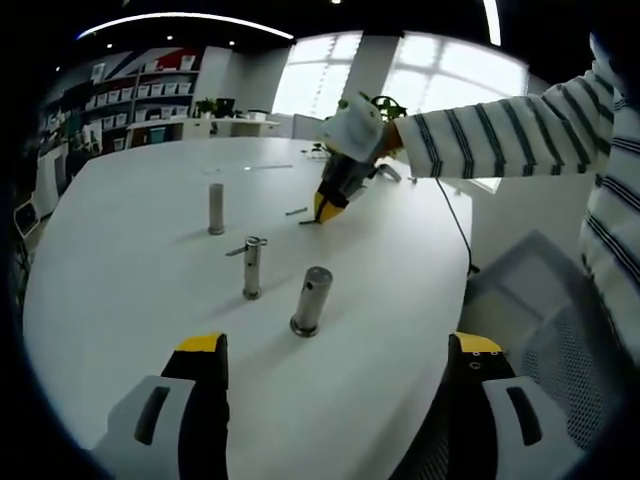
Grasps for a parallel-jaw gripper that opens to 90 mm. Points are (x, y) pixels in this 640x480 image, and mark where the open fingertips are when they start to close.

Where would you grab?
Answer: [[234, 261], [264, 280]]

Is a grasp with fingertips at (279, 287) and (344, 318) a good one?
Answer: Yes

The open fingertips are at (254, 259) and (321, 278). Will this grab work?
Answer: No

